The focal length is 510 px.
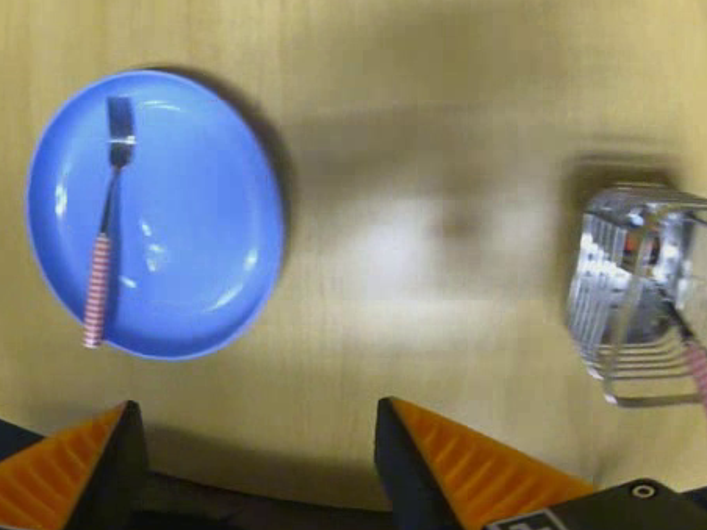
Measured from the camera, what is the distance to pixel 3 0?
30.7 cm

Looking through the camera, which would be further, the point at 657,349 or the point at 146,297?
the point at 146,297

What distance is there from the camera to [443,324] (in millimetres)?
312

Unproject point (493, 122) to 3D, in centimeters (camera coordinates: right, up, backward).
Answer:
(8.1, 8.8, -27.1)

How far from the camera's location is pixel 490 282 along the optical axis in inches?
11.71

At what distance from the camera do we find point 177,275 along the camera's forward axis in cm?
33.7

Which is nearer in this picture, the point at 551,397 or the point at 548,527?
the point at 548,527

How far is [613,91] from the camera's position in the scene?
24.9cm

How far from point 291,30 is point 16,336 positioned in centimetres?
39.6

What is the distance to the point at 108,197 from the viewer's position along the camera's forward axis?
0.317m

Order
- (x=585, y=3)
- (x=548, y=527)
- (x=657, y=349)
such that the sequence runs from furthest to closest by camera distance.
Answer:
(x=657, y=349)
(x=585, y=3)
(x=548, y=527)

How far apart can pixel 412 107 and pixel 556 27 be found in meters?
0.103

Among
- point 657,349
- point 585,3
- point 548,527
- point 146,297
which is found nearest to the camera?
point 548,527

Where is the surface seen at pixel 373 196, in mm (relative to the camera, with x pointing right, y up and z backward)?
(12, 46, -298)

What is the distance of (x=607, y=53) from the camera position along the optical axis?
0.799 ft

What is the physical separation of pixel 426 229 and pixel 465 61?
11.2cm

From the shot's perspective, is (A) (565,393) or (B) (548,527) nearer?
(B) (548,527)

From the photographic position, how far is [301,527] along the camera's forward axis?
353 millimetres

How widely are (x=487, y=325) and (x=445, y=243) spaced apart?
0.064 meters

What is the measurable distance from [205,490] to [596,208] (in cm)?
38.5

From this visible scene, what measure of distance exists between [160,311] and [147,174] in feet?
0.370

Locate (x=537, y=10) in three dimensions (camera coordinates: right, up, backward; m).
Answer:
(0.112, 0.159, -0.245)

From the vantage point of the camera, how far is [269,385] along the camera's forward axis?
1.156 feet
